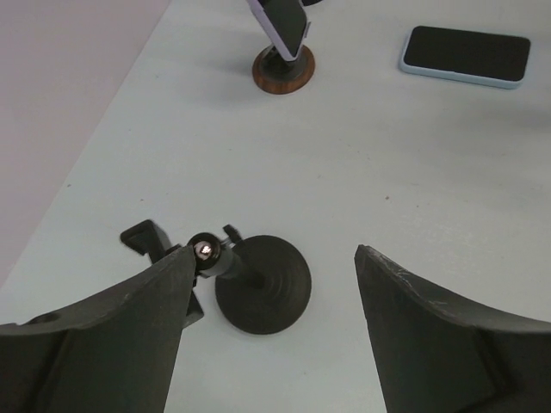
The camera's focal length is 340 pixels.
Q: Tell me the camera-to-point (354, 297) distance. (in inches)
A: around 14.5 inches
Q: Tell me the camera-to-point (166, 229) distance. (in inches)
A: around 17.3 inches
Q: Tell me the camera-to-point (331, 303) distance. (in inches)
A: around 14.6 inches
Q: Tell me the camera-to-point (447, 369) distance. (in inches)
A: around 2.7 inches
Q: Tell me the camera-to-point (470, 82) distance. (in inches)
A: around 16.8 inches
